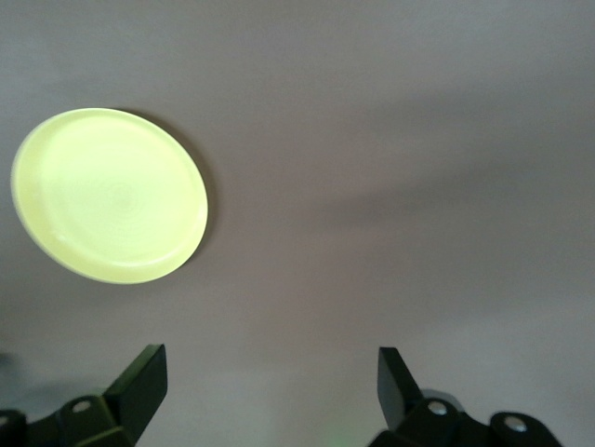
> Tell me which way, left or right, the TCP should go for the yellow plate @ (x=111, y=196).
For alignment with the yellow plate @ (x=111, y=196), the direction of travel is left.
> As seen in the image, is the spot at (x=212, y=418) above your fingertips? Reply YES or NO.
NO.
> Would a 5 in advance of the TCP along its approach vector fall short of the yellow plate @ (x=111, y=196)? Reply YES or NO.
YES
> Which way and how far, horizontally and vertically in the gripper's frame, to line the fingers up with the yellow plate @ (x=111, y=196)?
To line the gripper up with the yellow plate @ (x=111, y=196) in its own frame, it should move 7.2 in left and 2.6 in up.
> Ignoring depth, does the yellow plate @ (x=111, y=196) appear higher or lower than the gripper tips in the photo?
In the photo, the yellow plate @ (x=111, y=196) appears higher than the gripper tips.
